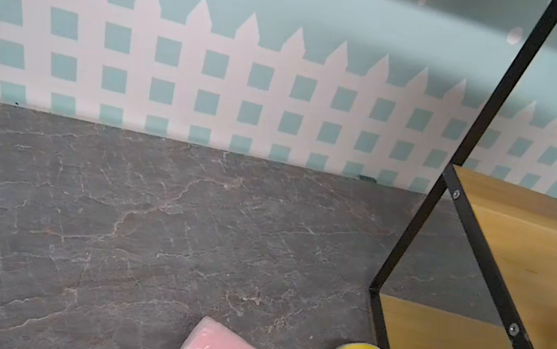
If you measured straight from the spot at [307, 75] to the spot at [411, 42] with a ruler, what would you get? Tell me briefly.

Approximately 137 mm.

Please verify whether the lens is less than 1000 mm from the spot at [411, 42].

Yes.

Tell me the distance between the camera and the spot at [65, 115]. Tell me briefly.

Roughly 615 mm from the viewpoint.

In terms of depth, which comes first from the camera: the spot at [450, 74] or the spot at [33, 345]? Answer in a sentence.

The spot at [33, 345] is nearer the lens.

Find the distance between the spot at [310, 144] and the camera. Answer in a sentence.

The spot at [310, 144] sits about 692 mm away.

